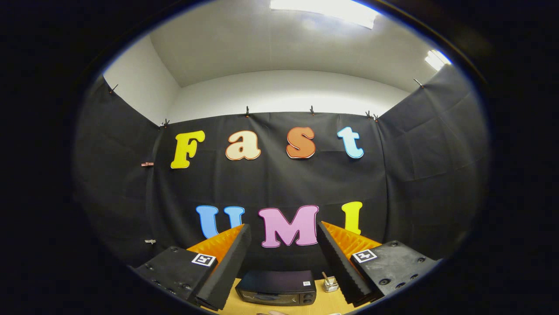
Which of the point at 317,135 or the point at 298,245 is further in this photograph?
the point at 317,135

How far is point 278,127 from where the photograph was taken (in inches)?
36.73

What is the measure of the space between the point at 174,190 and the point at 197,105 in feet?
3.725

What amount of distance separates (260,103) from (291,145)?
69.2cm

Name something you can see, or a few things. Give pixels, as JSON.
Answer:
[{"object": "jar", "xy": [331, 285]}, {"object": "oven", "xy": [278, 287]}]

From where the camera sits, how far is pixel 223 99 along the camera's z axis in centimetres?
129.8

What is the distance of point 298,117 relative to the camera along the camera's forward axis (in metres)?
0.974

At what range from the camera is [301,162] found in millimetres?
857

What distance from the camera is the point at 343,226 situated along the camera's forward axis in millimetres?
707

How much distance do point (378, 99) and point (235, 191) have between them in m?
1.974

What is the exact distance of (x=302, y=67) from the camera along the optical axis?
1480 mm

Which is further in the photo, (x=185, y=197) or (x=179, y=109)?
(x=179, y=109)

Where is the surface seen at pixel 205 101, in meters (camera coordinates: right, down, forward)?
(-0.902, -0.773, 1.305)

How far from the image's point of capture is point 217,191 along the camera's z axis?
76.5cm

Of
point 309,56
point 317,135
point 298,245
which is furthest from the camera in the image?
point 309,56

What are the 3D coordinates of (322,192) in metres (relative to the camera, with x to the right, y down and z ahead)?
(0.229, 0.223, 0.789)

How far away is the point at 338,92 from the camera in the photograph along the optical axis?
1337mm

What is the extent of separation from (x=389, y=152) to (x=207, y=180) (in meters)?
1.312
